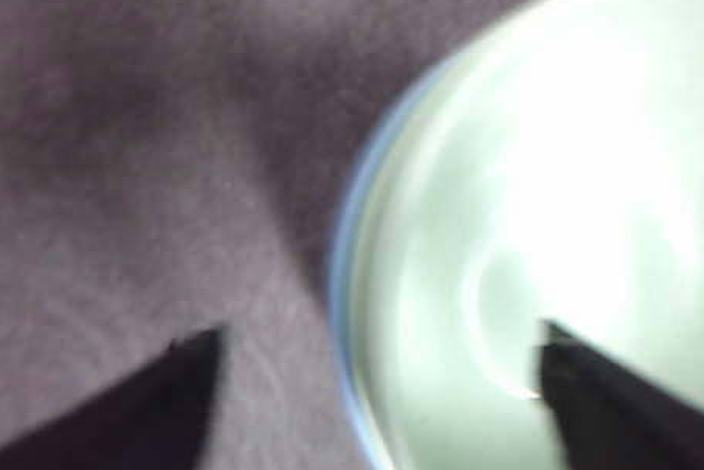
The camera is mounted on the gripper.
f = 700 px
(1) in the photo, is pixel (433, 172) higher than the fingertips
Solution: Yep.
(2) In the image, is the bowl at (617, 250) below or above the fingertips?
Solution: Above.
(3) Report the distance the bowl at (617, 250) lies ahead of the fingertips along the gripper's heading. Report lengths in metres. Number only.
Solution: 0.083
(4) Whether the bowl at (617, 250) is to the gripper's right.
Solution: Yep.
